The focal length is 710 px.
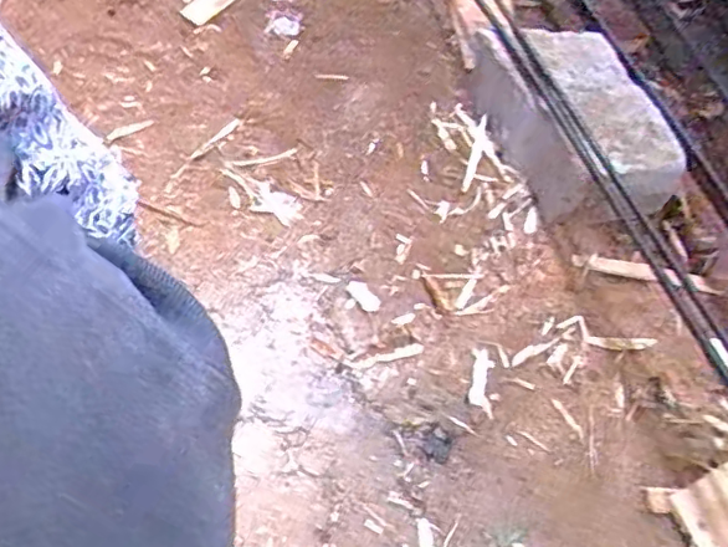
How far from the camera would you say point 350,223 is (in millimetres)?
663

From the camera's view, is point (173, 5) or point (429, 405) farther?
point (173, 5)

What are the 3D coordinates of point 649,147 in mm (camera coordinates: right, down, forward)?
(263, -116, 655)

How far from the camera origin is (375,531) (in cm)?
49.5

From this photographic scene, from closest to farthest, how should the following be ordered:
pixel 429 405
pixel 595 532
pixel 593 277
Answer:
pixel 595 532, pixel 429 405, pixel 593 277

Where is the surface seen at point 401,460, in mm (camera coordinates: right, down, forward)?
(28, 139, 530)

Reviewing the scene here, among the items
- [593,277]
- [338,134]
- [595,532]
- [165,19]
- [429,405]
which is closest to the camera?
[595,532]

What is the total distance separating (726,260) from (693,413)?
17.5 centimetres

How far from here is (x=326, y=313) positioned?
60.2 cm

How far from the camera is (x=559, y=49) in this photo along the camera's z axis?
0.75m

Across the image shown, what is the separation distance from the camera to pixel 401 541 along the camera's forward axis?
493 mm

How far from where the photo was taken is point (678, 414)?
56.4 cm

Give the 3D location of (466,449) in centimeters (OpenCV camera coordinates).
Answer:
(7.8, 13.3, 53.8)

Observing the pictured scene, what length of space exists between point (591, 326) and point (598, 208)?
119 millimetres

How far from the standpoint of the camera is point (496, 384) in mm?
571

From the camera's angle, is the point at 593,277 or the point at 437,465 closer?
the point at 437,465

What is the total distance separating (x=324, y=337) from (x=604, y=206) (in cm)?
29.1

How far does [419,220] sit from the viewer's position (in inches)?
26.75

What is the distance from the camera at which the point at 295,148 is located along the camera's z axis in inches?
28.13

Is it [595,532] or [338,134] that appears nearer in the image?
[595,532]

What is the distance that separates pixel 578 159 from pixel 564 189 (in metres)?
0.03

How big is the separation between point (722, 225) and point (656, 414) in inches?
8.57

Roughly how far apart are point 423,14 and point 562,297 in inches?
17.11
